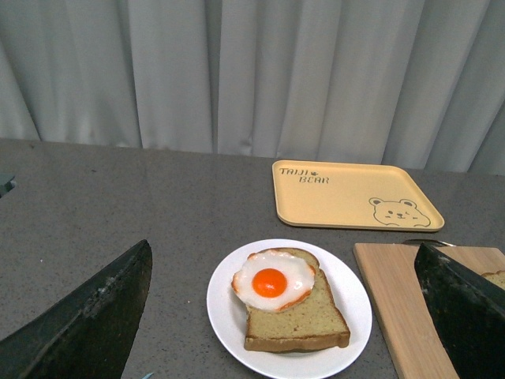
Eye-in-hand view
Seen from the wrist camera, the plate seen at (225, 308) is offset from the fingertips by 42 millimetres left.
The plate seen at (225, 308) lies ahead of the gripper tips, along the gripper axis, by 174 millimetres.
